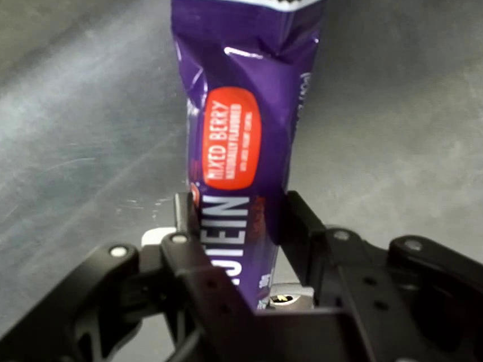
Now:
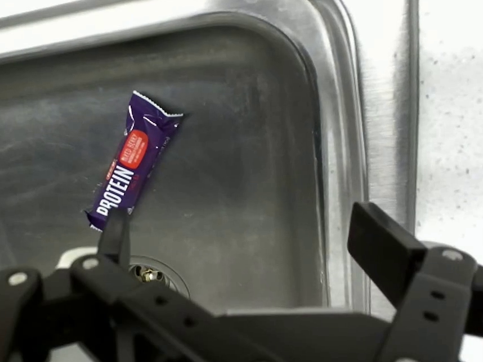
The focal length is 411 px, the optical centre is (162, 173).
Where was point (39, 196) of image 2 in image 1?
[74, 253]
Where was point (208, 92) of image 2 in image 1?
out of view
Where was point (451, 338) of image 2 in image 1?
on the gripper
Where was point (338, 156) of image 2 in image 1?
out of view
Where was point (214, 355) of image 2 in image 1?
on the gripper
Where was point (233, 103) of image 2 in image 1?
out of view
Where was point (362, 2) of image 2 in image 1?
out of view
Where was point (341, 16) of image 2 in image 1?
out of view
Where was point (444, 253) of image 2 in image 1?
on the gripper
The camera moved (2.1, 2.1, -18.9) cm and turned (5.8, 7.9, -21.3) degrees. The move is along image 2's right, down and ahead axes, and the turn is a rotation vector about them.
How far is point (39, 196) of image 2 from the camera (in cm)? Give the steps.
Match in image 1: (74, 253)
Lens distortion: small
Without the rotation = (74, 253) rotated by (-5.8, -7.9, 21.3) degrees = (-22, 250)
Disparity in x = -22 − 39 = -61 px
Pixels from centre = -22 − 162 = -184 px
Depth = (focal length × move right − pixels from centre × move ahead) ÷ disparity = (411 × 2.1 − (-184) × (-18.9)) ÷ (-61) = (863.1 − 3477.6) ÷ (-61) = -2614.5 ÷ (-61) = 42.9 cm
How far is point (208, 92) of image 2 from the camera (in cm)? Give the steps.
Match in image 1: out of view, so can't triangulate
Depth by eye ≈ 36.0 cm
